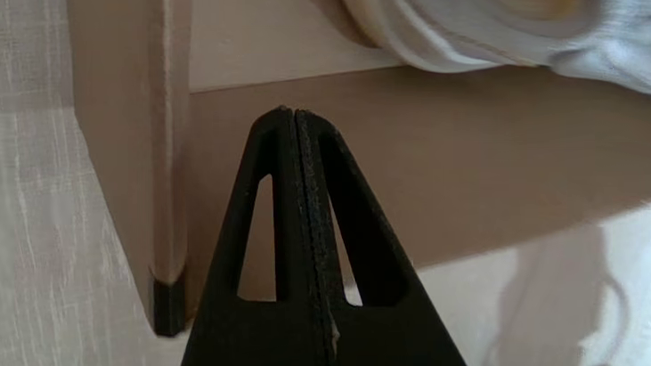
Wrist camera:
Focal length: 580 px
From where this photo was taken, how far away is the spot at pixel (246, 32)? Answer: About 0.205 meters
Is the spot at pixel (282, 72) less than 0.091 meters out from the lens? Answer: No
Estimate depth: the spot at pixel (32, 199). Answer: About 0.246 meters
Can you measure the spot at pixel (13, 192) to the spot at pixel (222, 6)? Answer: About 0.128 meters
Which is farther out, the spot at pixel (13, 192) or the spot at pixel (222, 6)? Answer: The spot at pixel (13, 192)
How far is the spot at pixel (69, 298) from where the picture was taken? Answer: About 0.285 meters
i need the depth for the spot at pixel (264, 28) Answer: About 0.206 meters
